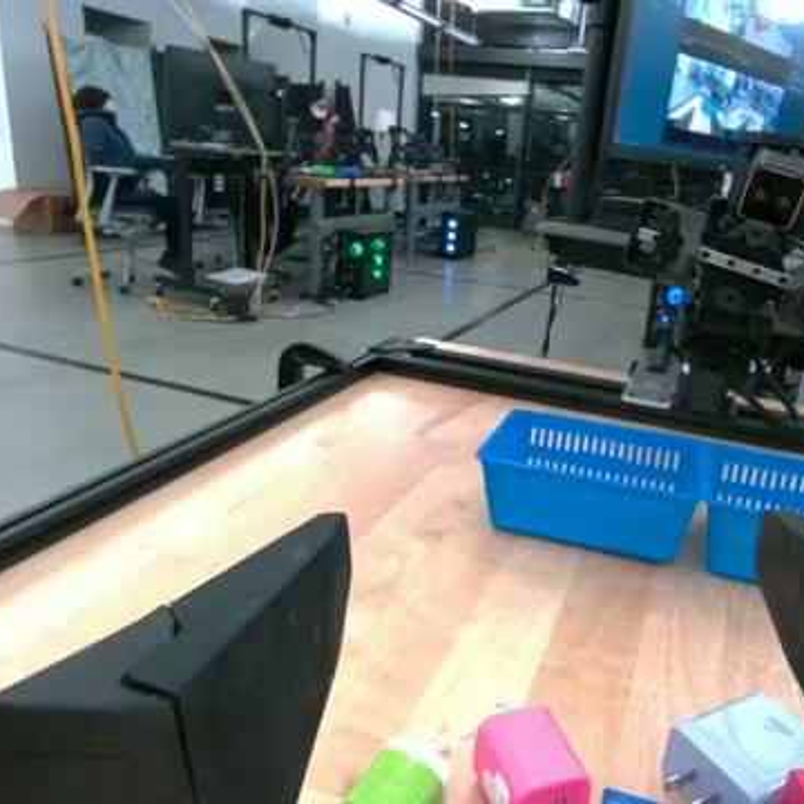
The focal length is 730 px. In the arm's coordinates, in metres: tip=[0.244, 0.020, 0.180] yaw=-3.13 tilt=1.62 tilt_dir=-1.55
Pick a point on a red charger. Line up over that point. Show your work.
Red charger: at (530, 771)
Spot straight below the gripper: below the image
Gap right in the image ≈ 0.024 m
Gap up in the image ≈ 0.118 m
Image right, in the arm's axes = (cos(yaw), sin(yaw)) = (cos(-3.13), sin(-3.13)) = (-1.000, -0.012)
Image up, in the arm's axes = (-sin(yaw), cos(yaw)) = (0.012, -1.000)
Move = gap right · image right + gap up · image up = 0.024 · (-1.000, -0.012) + 0.118 · (0.012, -1.000) = (-0.023, -0.118) m
New position = tip + move = (0.244, 0.020) + (-0.023, -0.118) = (0.221, -0.098) m
Length of the move = √((-0.023)² + (-0.118)²) = 0.120 m
Lined up before moving (within 0.02 m)? 0.120 ≥ 0.02, so no
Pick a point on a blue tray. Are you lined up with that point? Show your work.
Blue tray: at (595, 483)
Spot straight below the gripper: below the image
Gap right in the image ≈ 0.073 m
Gap up in the image ≈ 0.331 m
Image right, in the arm's axes = (cos(yaw), sin(yaw)) = (cos(-3.13), sin(-3.13)) = (-1.000, -0.012)
Image up, in the arm's axes = (-sin(yaw), cos(yaw)) = (0.012, -1.000)
Move = gap right · image right + gap up · image up = 0.073 · (-1.000, -0.012) + 0.331 · (0.012, -1.000) = (-0.069, -0.332) m
New position = tip + move = (0.244, 0.020) + (-0.069, -0.332) = (0.175, -0.312) m
Length of the move = √((-0.069)² + (-0.332)²) = 0.339 m
Lined up (within 0.02 m)? 0.339 ≥ 0.02, so no
